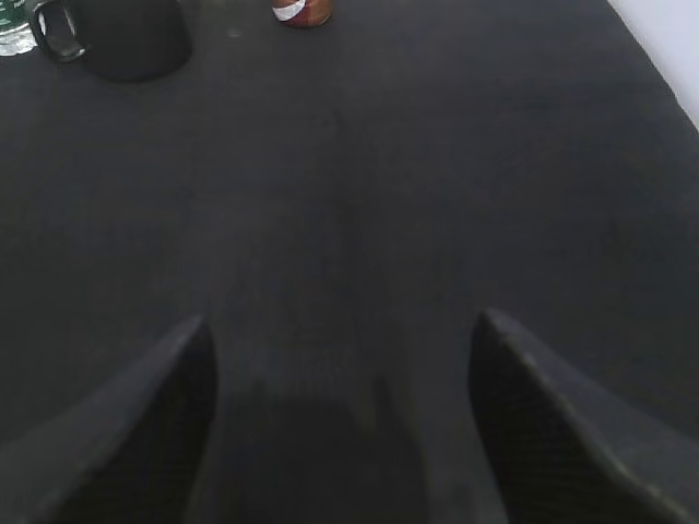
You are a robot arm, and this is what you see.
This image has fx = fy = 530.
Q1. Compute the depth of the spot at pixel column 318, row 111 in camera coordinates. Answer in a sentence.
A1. From where the picture was taken, the spot at pixel column 318, row 111 is about 15.8 in away.

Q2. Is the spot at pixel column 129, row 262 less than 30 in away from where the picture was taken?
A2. yes

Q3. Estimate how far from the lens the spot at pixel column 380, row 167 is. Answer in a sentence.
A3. The camera sees the spot at pixel column 380, row 167 at a depth of 14.5 in.

